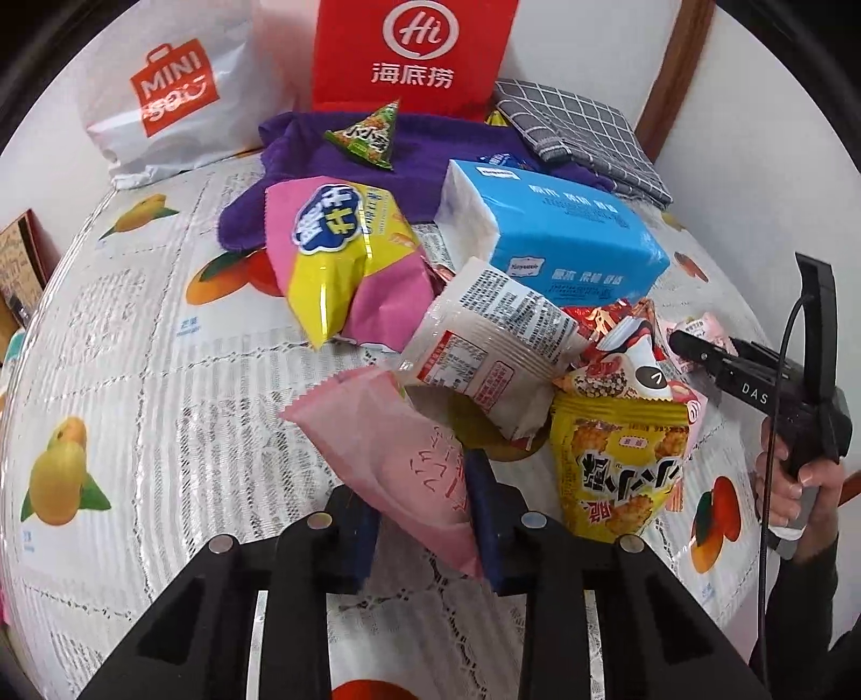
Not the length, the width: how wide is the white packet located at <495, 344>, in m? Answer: Width-wise, the white packet located at <495, 344> comes in at 0.063 metres.
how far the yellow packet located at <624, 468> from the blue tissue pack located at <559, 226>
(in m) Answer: A straight line from the yellow packet located at <624, 468> to the blue tissue pack located at <559, 226> would be 0.128 metres long.
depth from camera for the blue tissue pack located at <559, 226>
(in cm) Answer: The range from the camera to the blue tissue pack located at <559, 226> is 15.7 centimetres.
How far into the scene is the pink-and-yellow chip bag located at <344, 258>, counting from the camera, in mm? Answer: The estimated depth of the pink-and-yellow chip bag located at <344, 258> from the camera is 127 millimetres.
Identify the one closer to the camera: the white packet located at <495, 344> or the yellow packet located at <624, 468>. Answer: Of the yellow packet located at <624, 468> and the white packet located at <495, 344>, the one nearer the lens is the yellow packet.
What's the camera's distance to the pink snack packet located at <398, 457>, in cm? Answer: The distance between the lens and the pink snack packet located at <398, 457> is 9.1 centimetres.
